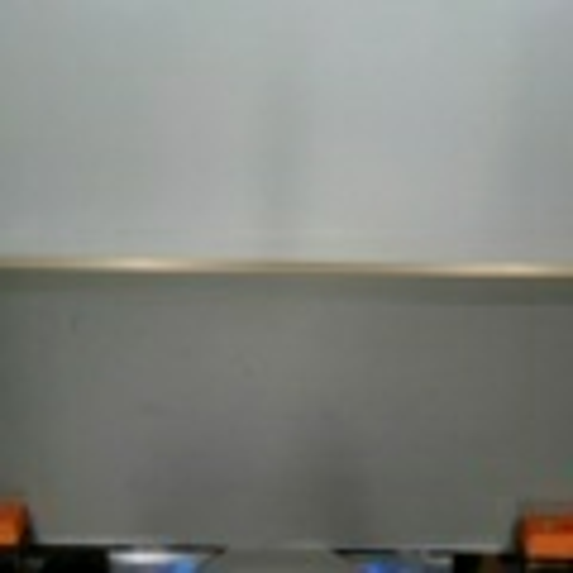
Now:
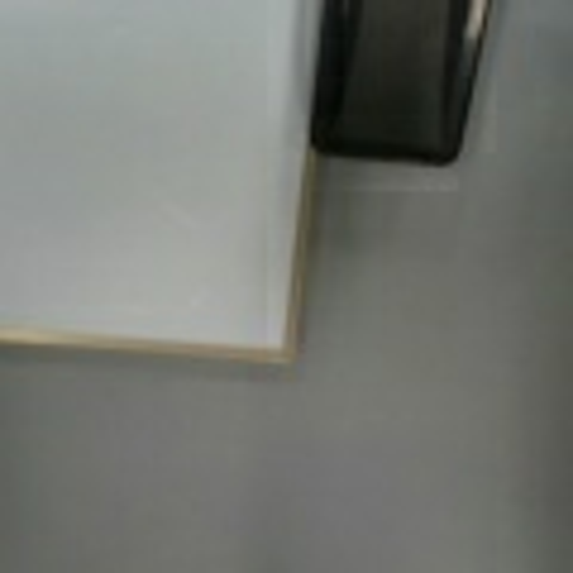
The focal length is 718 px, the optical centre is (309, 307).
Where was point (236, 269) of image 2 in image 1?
out of view
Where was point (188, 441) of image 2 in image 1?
out of view
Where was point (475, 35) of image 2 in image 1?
out of view
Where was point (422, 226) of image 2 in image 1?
out of view
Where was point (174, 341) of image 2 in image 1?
out of view
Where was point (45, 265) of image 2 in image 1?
[518, 207]
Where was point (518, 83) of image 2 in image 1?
out of view
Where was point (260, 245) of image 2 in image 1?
out of view
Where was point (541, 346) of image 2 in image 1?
out of view
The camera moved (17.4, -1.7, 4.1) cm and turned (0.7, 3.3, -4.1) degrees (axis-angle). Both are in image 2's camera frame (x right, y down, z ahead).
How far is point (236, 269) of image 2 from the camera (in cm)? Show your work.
In image 1: out of view, so can't triangulate
Estimated depth ≈ 27.5 cm
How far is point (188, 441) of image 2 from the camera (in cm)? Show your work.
In image 1: out of view, so can't triangulate
Estimated depth ≈ 32.2 cm
